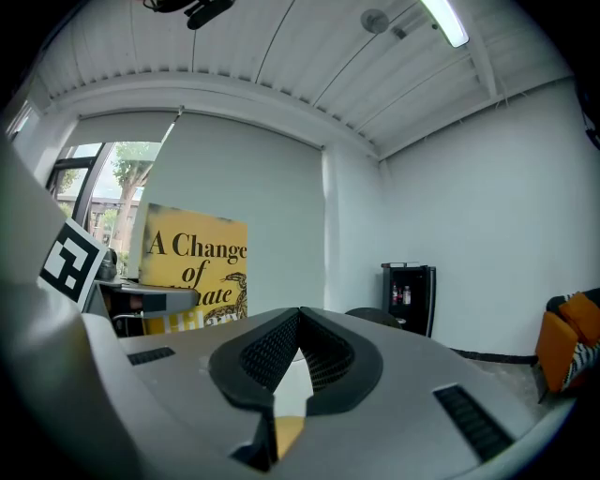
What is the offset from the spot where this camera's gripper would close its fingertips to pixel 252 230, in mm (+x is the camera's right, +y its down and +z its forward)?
(-394, -132, 1052)

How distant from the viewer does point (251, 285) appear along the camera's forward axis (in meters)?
1.093

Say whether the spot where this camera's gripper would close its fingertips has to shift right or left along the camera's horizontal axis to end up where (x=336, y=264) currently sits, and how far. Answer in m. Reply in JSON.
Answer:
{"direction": "right", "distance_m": 0.347}

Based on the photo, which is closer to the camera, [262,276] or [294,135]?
[262,276]

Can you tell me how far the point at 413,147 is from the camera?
1.461 metres

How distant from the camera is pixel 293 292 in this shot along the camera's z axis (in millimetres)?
1262

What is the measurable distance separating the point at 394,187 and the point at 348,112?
1193mm

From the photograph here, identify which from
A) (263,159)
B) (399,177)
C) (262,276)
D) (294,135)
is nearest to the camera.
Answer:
(262,276)

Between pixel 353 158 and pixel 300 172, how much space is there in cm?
77.3

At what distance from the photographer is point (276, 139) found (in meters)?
1.377

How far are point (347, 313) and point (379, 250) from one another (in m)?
0.849

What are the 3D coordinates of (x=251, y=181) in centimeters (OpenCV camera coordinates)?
(-44.2, -53.0, 120.0)

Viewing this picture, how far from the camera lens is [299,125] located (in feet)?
4.485

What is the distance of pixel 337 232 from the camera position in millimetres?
1339

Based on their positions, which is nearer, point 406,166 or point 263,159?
point 263,159

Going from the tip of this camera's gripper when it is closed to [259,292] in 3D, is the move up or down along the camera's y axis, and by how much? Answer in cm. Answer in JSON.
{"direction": "down", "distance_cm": 38.7}

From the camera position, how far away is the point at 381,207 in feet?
5.719

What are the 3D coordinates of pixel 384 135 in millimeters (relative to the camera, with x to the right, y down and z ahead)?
(1241, -1525, 1609)

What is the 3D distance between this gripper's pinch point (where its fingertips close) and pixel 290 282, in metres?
1.206

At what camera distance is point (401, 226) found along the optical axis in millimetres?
1643

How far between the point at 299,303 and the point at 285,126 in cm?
191.2

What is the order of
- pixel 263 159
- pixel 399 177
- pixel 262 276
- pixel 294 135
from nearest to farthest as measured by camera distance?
pixel 262 276
pixel 263 159
pixel 294 135
pixel 399 177

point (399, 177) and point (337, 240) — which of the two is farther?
point (399, 177)

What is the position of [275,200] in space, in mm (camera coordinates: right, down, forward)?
(-234, -370, 1290)

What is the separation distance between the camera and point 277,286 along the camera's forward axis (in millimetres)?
1195

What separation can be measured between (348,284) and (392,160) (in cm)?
195.2

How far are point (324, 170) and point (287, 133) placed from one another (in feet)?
2.047
